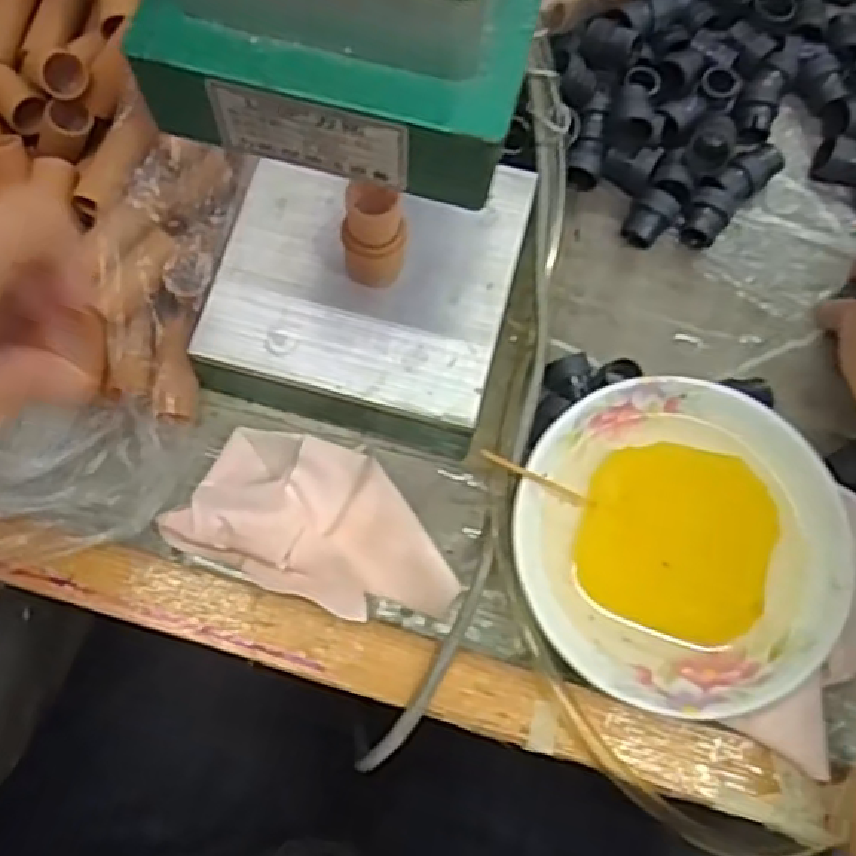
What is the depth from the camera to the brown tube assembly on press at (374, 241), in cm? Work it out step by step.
Edges: (381, 183), (365, 286)
Actual span parallel to the image plane ≈ 4.1 cm
Span in the image = sqrt((381 - 365)^2 + (286 - 183)^2) = 104 px
Focal length ≈ 900 px
Depth = focal length * actual span / span in the image = 900 * 4.1 / 104 = 35.5 cm
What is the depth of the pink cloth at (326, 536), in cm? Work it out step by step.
Edges: (196, 486), (460, 587)
Actual span parallel to the image plane ≈ 12.1 cm
Span in the image = sqrt((460 - 196)^2 + (587 - 486)^2) = 283 px
Depth = focal length * actual span / span in the image = 900 * 12.1 / 283 = 38.5 cm
